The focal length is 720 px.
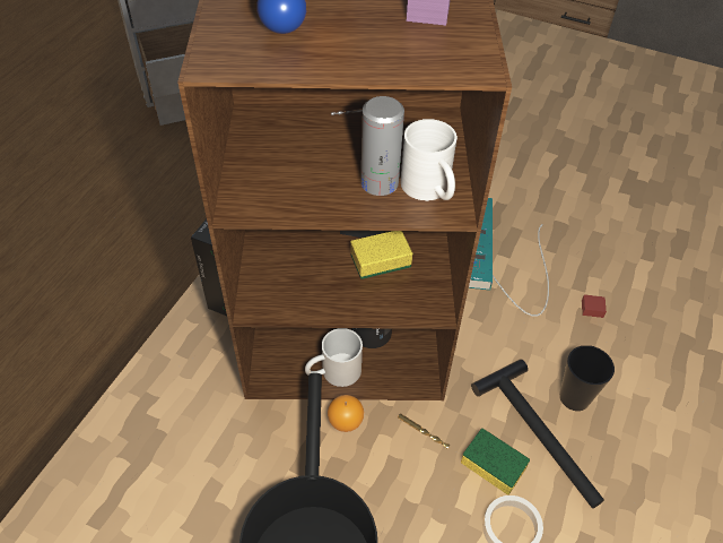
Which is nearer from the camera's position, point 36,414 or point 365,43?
point 365,43

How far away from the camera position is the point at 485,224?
1568 millimetres

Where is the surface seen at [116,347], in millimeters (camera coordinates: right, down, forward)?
(-736, 229, 2172)

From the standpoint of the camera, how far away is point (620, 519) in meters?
1.19

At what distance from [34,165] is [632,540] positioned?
2376 millimetres

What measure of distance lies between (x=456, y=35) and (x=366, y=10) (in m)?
0.12

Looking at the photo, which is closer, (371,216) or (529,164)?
(371,216)

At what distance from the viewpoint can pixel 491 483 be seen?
1.22 meters

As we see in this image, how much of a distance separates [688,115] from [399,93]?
1096 millimetres

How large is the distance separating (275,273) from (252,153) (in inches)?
9.13

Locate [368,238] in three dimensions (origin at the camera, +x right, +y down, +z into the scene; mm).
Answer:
(12, -56, 1210)

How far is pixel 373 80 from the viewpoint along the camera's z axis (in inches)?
31.18

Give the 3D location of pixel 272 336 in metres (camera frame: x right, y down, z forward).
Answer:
(-0.172, 0.126, 1.398)

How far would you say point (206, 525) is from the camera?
1.17m

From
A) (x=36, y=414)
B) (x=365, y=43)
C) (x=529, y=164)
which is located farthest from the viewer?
(x=36, y=414)

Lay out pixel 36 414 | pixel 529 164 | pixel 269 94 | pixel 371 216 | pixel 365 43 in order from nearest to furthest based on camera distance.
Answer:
pixel 365 43 → pixel 371 216 → pixel 269 94 → pixel 529 164 → pixel 36 414

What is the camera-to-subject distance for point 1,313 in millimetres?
2242

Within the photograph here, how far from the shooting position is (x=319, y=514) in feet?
3.87

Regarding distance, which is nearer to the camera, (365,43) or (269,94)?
(365,43)

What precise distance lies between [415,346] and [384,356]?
64 mm

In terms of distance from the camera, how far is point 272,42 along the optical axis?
835 mm

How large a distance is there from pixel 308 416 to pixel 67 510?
428mm

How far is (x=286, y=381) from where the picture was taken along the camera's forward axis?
4.379 ft
